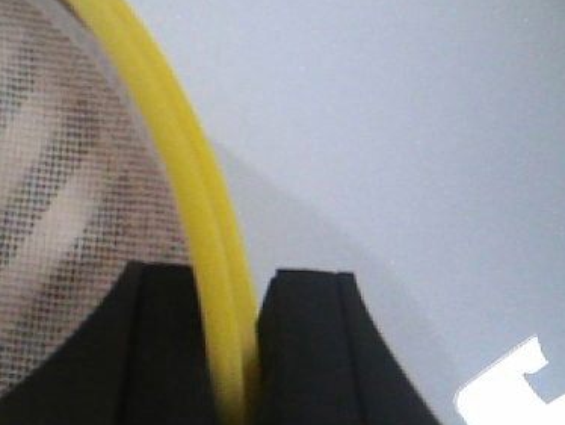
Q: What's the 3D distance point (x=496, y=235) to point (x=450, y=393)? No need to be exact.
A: 51 mm
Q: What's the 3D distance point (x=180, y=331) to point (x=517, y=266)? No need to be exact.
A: 168 mm
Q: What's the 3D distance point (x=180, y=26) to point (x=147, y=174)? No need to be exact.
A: 119 mm
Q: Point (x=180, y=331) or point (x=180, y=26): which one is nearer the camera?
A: point (x=180, y=331)
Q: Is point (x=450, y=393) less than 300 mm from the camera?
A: yes
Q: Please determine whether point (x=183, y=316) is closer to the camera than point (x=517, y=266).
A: yes
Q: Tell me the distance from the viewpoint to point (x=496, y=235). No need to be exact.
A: 243 mm
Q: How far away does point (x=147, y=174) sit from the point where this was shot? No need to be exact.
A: 140 mm
